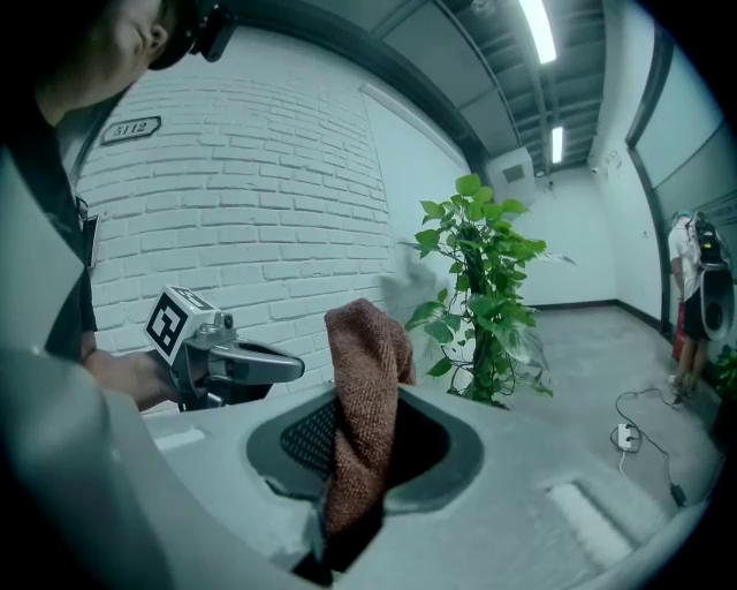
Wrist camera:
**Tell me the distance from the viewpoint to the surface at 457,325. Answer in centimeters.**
54.2 cm

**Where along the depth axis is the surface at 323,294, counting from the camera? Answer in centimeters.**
61.5 cm

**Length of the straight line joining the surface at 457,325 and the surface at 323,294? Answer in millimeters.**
481 mm

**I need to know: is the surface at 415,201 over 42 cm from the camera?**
yes

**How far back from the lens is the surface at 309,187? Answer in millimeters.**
600 mm

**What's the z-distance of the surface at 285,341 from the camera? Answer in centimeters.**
51.6 cm

